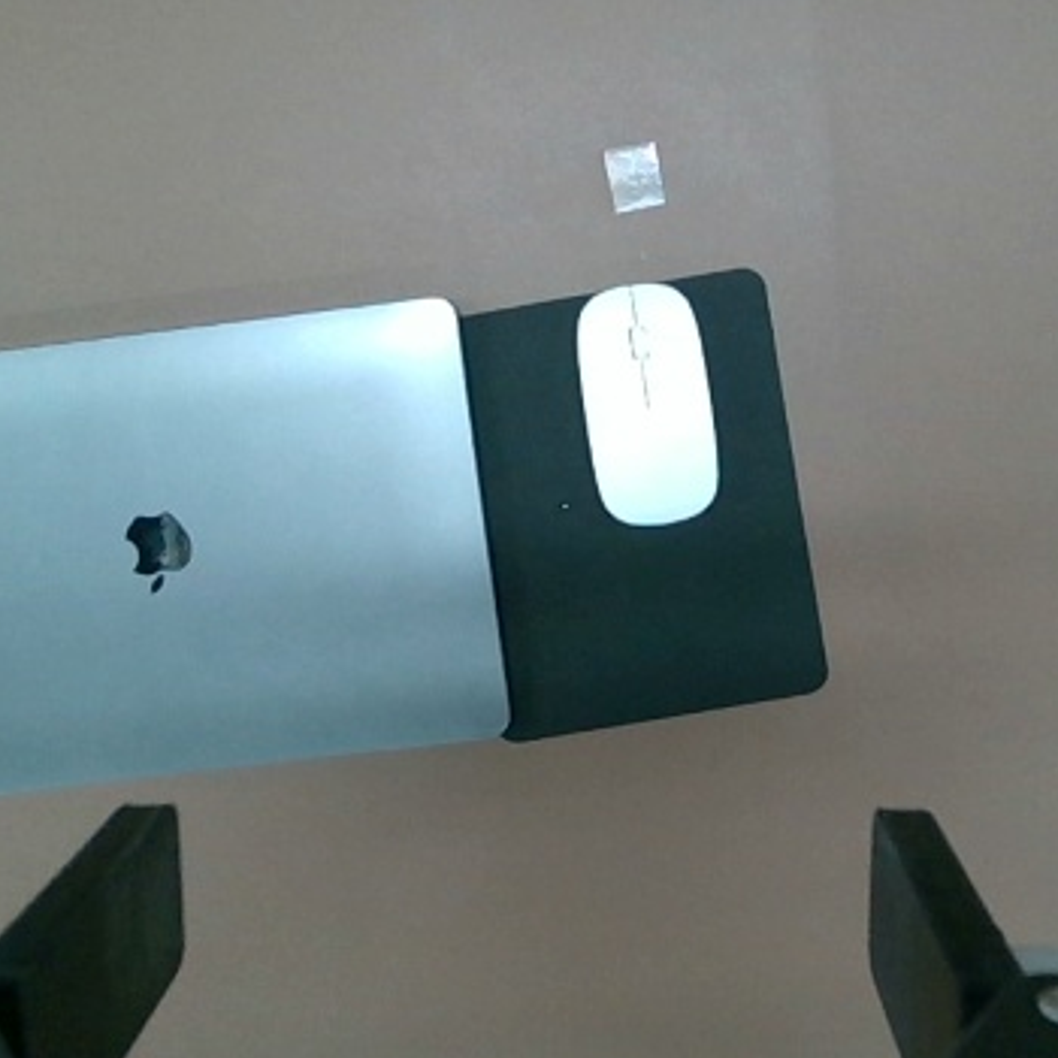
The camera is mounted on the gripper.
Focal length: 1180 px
(1) If a card slides sideways across the lens and the white mouse is still visible after the silver laptop is hidden, which side did the card come from, left or right?
[1] left
[2] right
Solution: 1
(2) Centered and lined up on top of the silver laptop, would the white mouse extend past both ends of it?
[1] no
[2] yes
Solution: 1
(3) Suppose the silver laptop stays put and the white mouse gets nudged away from it. Seen from the camera, does the white mouse slide right or left?
[1] left
[2] right
Solution: 2
(4) When grasped by the same hand, would the silver laptop stick out less far from the fingers than the white mouse?
[1] no
[2] yes
Solution: 1
